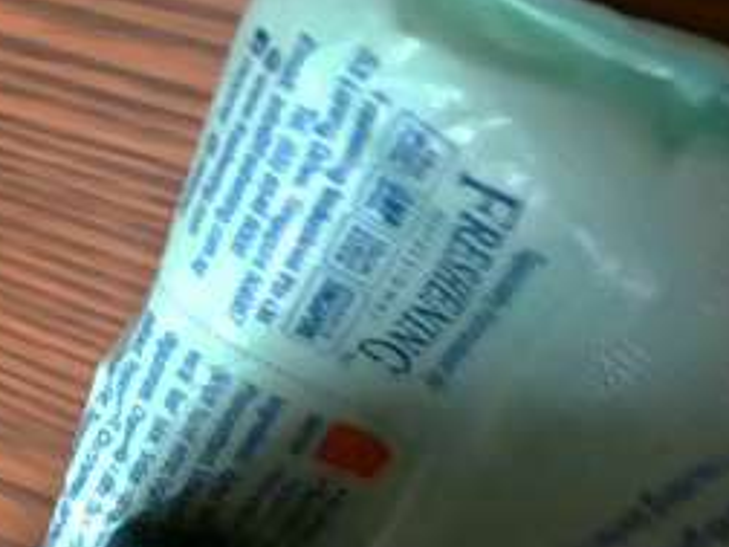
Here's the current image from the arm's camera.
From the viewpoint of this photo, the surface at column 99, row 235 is 101 millimetres away.
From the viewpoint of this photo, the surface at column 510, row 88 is 63 millimetres away.
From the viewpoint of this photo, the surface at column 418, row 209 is 66 millimetres away.
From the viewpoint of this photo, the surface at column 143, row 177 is 95 millimetres away.
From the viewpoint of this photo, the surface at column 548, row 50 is 64 millimetres away.
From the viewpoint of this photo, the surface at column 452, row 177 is 65 millimetres away.
